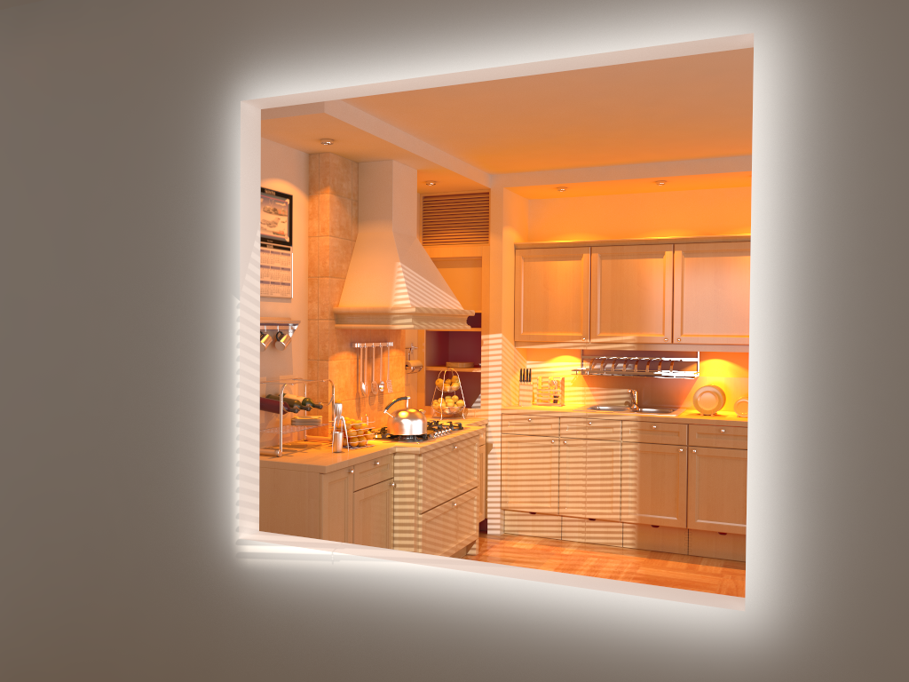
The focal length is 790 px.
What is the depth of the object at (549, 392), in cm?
616.1
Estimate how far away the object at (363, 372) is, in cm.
498.8
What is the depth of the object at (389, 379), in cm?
532.0
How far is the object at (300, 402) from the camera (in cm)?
443.8
